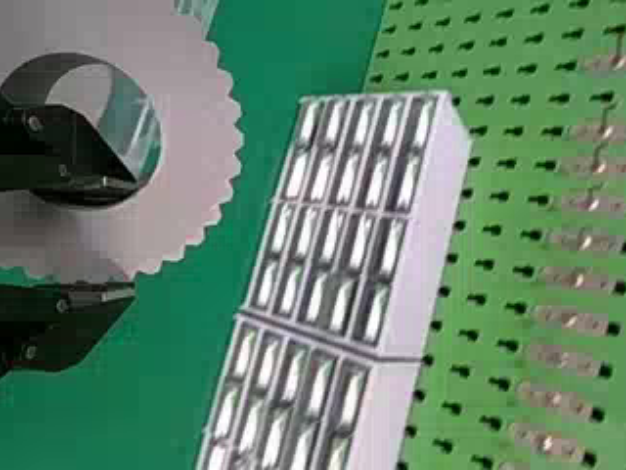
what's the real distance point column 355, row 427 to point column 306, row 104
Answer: Around 44.5 cm.
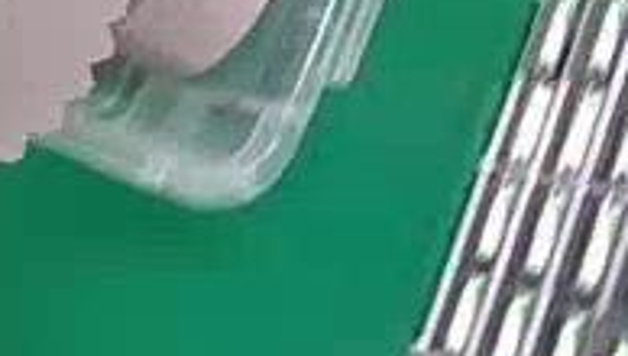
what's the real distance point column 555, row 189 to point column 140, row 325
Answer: Around 32.0 cm.
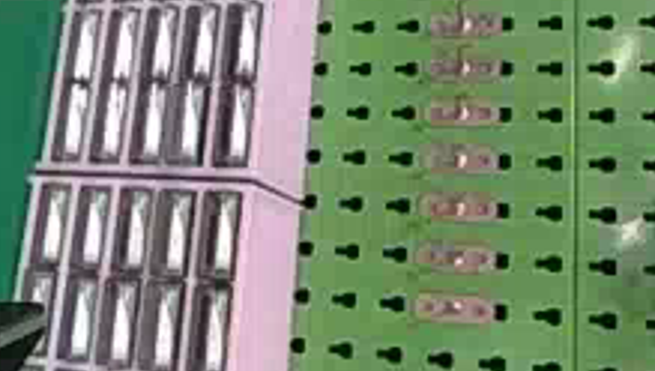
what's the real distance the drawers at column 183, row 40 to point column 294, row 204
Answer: Around 20.0 cm.
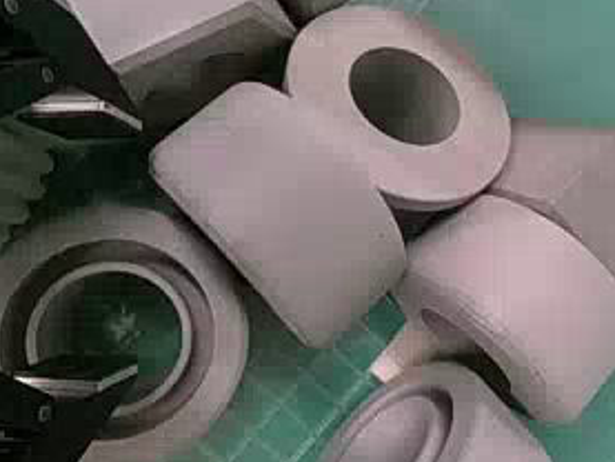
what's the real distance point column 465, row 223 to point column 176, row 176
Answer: Around 10.8 cm.
